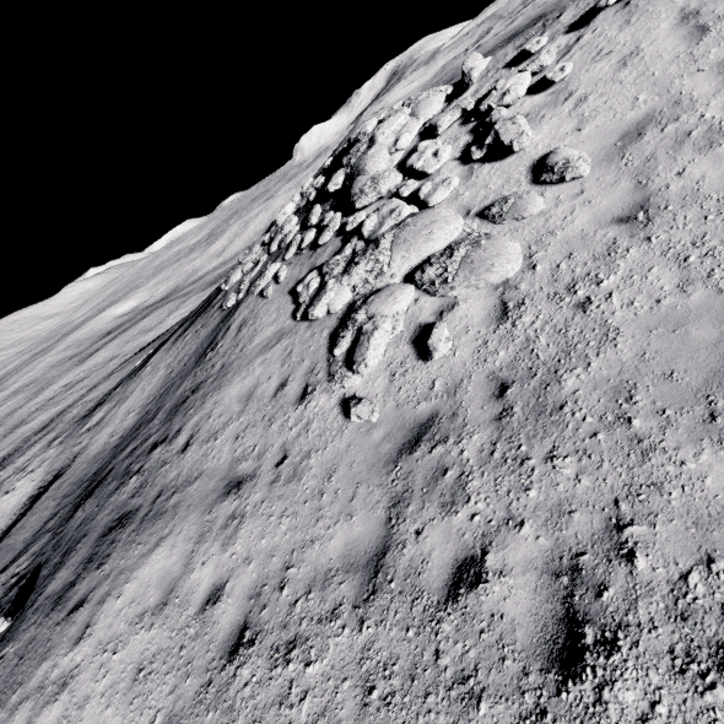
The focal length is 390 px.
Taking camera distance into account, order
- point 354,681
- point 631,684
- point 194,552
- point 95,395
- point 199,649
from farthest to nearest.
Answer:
1. point 95,395
2. point 194,552
3. point 199,649
4. point 354,681
5. point 631,684

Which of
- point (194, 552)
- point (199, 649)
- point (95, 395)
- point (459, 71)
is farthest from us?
point (95, 395)

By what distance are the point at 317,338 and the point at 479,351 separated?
4.18m

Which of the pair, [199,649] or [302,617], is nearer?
[302,617]

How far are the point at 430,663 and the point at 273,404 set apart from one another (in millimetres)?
5877

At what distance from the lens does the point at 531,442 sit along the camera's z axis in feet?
14.9

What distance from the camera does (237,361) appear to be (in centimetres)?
1147

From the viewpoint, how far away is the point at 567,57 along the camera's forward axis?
8813 millimetres

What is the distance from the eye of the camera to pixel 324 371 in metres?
8.00

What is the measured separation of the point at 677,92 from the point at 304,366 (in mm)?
7966

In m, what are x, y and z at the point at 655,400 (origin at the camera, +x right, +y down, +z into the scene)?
(2.97, 0.39, 4.01)

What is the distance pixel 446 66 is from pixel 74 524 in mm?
27674

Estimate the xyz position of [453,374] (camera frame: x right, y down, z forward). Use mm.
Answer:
(1383, 190, 5968)

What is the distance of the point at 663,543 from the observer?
10.8ft

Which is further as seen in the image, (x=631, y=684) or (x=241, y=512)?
(x=241, y=512)

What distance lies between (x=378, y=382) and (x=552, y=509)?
11.6 ft

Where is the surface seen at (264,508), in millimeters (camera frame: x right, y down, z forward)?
(-1658, 2484, 6657)

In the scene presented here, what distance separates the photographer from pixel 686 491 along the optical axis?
3.40 metres

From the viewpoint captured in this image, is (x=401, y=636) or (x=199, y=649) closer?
(x=401, y=636)

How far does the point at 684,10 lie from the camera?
23.8ft

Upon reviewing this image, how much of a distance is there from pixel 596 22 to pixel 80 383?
87.0 meters

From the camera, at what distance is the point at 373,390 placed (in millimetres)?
6837

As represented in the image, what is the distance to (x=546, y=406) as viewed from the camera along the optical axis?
15.4 ft
